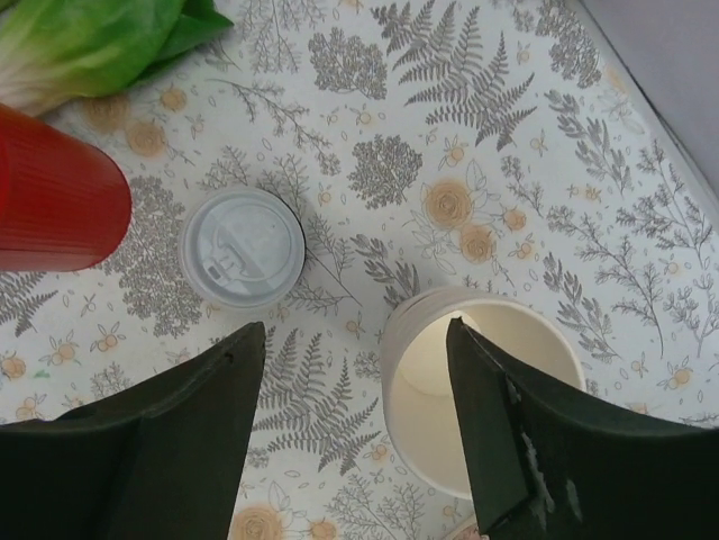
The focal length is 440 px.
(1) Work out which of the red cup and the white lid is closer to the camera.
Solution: The red cup
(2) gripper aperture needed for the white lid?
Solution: 3.6in
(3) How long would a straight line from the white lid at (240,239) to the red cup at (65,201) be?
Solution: 4.5in
